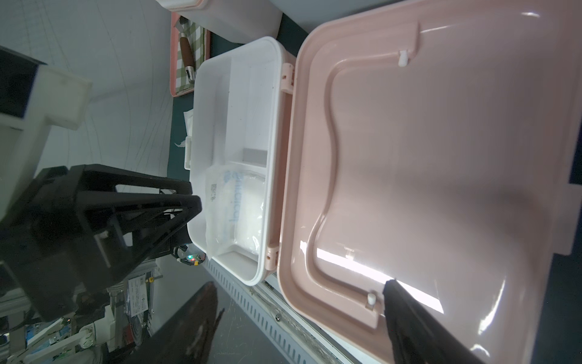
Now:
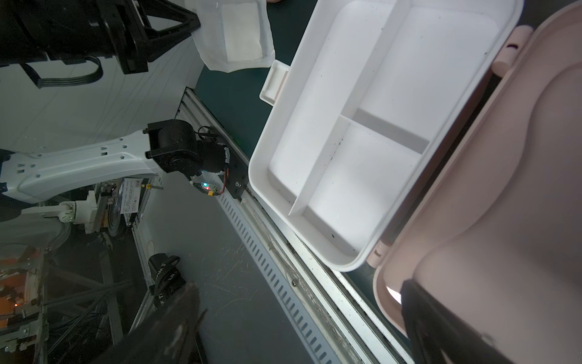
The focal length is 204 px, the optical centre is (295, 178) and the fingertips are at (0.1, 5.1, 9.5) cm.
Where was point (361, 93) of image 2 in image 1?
[241, 137]
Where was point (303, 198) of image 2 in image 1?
[226, 237]
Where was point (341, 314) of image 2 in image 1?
[321, 331]
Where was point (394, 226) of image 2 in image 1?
[272, 228]
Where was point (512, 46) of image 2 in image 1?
[285, 77]
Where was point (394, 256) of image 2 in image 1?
[283, 254]
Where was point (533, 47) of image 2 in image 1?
[305, 70]
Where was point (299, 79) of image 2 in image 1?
[202, 144]
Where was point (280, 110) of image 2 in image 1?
[196, 170]
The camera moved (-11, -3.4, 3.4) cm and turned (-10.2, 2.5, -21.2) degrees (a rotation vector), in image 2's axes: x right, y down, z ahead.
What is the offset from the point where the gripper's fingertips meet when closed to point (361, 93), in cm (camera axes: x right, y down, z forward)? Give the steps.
In image 1: (241, 137)
Lens distortion: small
With the camera's turn undone = (241, 137) rotated by (10.2, -2.5, 21.2) degrees = (255, 77)
Disparity in x = 255 - 361 = -106 px
Pixels from centre = 255 - 295 = -40 px
Depth = (focal length * move right - pixels from centre * move ahead) / disparity = (204 * (-11) - (-40) * 3.4) / (-106) = (-2244 - (-136)) / (-106) = -2108 / (-106) = 19.9 cm
Right of the camera ≈ 6.5 cm
Down from the camera ≈ -7.7 cm
From the fingertips = (right, down, depth) - fingertips = (6.5, -7.7, 19.9) - (0.1, 5.1, 9.5) = (6.4, -12.8, 10.4) cm
Between the fingers? no
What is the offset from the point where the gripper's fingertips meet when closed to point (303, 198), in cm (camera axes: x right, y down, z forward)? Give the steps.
In image 1: (226, 237)
Lens distortion: small
With the camera's turn undone = (226, 237) rotated by (10.2, -2.5, 21.2) degrees = (208, 171)
Disparity in x = 208 - 303 = -95 px
Pixels from centre = 208 - 295 = -87 px
Depth = (focal length * move right - pixels from centre * move ahead) / disparity = (204 * (-11) - (-87) * 3.4) / (-95) = (-2244 - (-295.8)) / (-95) = -1948.2 / (-95) = 20.5 cm
Right of the camera = (x - centre x) * depth / focal length = (303 - 295) * 20.5 / 204 = 0.8 cm
Down from the camera = (y - centre y) * depth / focal length = (198 - 178) * 20.5 / 204 = 2.0 cm
From the fingertips = (right, down, depth) - fingertips = (0.8, 2.0, 20.5) - (0.1, 5.1, 9.5) = (0.7, -3.1, 11.0) cm
Between the fingers? no
